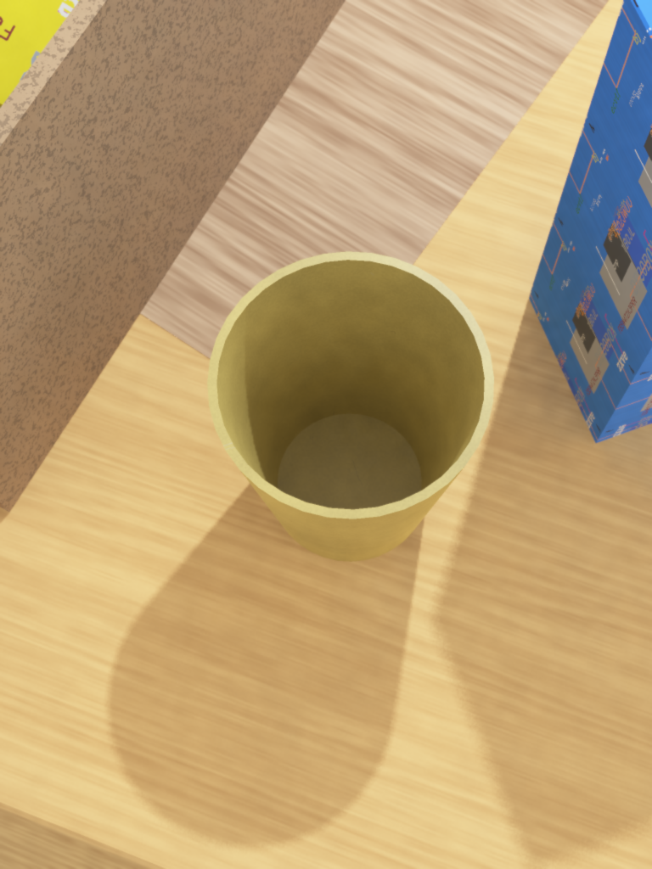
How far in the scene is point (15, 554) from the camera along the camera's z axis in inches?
19.81

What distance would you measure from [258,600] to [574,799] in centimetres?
14.0

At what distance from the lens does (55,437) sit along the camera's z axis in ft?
1.69

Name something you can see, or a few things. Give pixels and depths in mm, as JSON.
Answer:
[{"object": "cup", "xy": [351, 398], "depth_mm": 504}]

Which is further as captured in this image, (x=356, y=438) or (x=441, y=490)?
(x=356, y=438)

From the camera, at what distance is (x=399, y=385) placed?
48.2cm

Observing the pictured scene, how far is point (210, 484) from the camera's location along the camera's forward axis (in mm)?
512

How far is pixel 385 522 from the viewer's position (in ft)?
1.33

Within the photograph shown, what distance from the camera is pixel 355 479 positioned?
0.51m

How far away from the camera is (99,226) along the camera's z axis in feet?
1.50

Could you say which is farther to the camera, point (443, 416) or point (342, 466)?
point (342, 466)

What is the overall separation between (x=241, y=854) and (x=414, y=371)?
7.41 inches

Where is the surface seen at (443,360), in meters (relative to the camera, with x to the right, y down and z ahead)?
(0.041, -0.026, 0.440)

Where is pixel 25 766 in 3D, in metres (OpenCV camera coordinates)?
(-0.113, 0.125, 0.477)

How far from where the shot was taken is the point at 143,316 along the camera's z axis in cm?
53.6

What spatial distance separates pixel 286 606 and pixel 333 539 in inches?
2.66

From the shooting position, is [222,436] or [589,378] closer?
[222,436]

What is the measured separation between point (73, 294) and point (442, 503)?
0.17 meters
